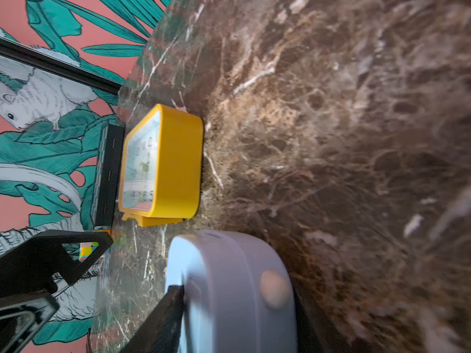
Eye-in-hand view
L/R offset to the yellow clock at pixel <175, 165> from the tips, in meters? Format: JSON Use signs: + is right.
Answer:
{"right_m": -0.054}
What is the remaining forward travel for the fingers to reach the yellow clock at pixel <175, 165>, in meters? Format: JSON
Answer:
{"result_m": 0.099}
